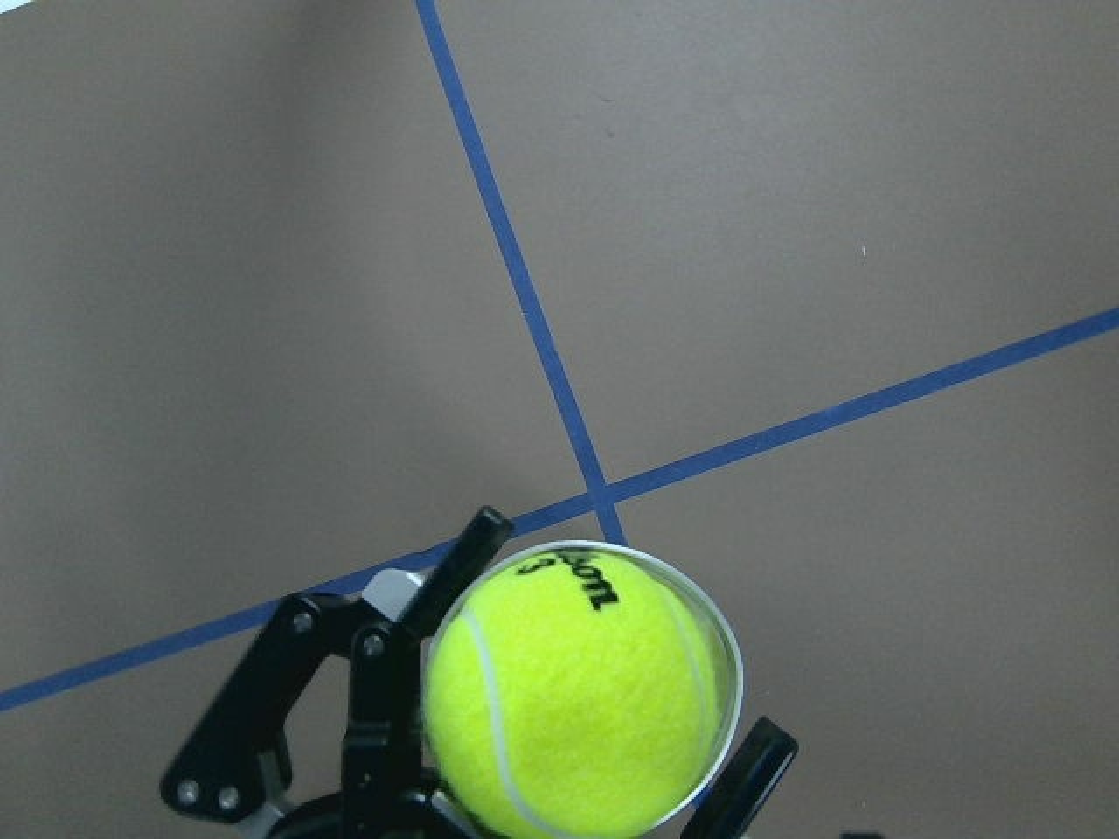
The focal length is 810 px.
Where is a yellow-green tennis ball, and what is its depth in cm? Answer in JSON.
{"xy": [572, 703], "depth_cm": 17.1}
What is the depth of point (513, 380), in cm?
43.0
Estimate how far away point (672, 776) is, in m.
0.178
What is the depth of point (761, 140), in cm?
43.6
